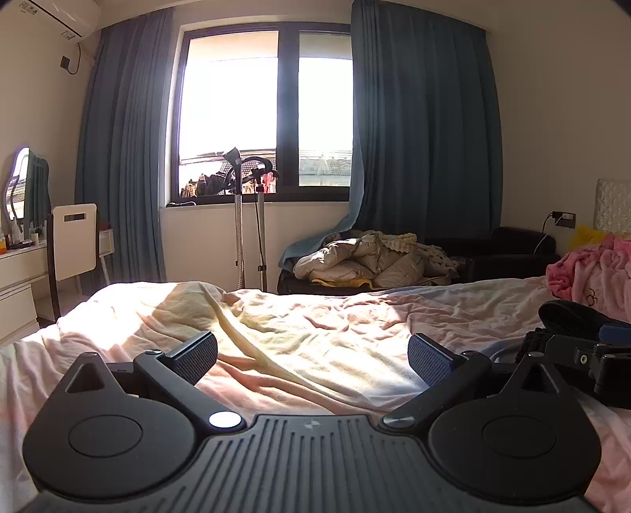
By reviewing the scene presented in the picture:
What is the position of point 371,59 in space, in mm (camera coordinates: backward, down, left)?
(-1570, -1335, -392)

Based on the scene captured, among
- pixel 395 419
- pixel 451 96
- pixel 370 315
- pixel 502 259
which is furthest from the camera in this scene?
pixel 451 96

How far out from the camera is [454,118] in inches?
67.52

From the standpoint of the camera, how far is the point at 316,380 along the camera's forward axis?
389 mm

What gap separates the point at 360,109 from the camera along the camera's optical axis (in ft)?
5.411

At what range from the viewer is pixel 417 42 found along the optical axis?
5.124 ft

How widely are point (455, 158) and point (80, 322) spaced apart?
214.8cm

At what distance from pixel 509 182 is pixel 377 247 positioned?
1.292m

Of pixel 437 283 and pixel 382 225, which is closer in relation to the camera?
pixel 437 283

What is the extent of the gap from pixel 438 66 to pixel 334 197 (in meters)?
1.265

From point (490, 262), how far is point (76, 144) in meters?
2.673

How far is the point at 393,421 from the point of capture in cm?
6.1

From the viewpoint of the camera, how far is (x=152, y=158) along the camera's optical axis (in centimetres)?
161.2

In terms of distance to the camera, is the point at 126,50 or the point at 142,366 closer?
the point at 142,366

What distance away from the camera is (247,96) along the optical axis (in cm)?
182.6

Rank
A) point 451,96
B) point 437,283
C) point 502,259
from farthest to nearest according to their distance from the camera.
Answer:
point 451,96
point 437,283
point 502,259

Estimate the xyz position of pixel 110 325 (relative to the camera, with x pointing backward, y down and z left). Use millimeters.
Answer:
(-460, 117, 384)

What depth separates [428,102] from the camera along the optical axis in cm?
168.4

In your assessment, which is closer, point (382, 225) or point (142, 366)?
point (142, 366)

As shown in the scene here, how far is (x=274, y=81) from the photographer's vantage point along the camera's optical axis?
1.810 m

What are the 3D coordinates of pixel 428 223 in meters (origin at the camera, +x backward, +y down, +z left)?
(-1.860, -0.267, -0.777)

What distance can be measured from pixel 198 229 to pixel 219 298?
1311mm

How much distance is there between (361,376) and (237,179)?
1285 mm
